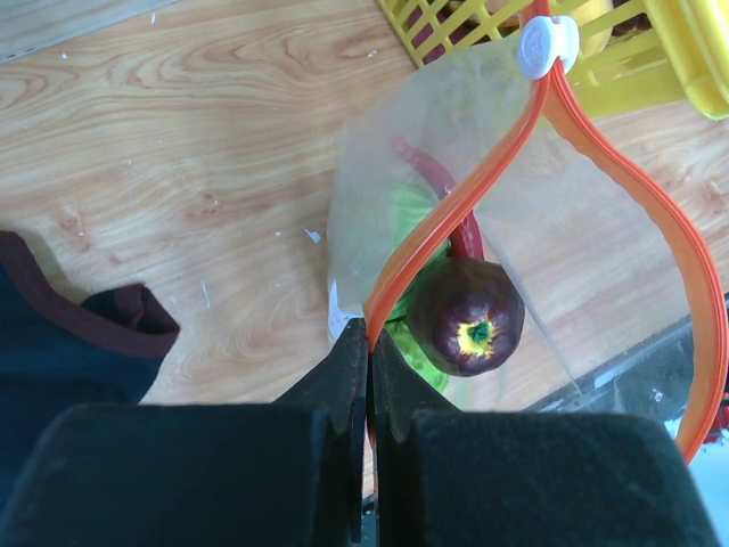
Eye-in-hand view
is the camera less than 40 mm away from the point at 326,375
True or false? False.
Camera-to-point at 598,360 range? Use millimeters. 466 mm.
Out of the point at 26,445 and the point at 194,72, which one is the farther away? The point at 194,72.
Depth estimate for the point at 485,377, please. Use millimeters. 421 mm.
